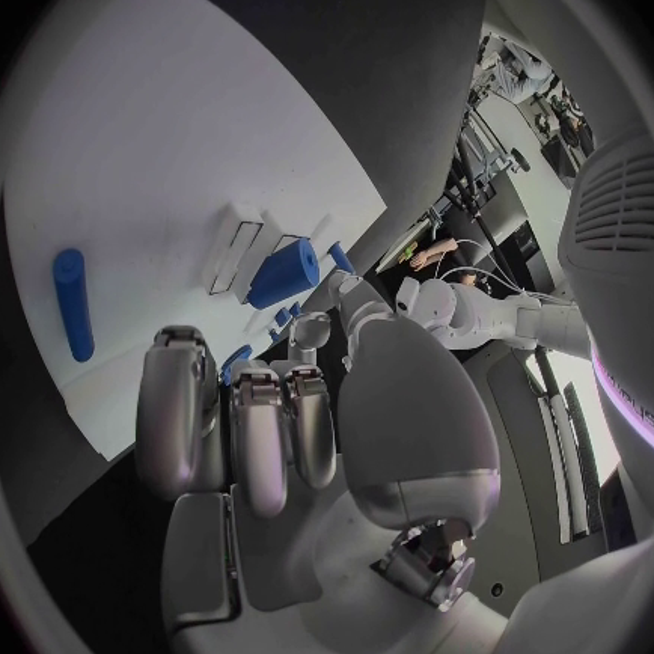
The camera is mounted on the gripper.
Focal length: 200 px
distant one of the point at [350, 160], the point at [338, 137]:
the point at [350, 160]
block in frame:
true
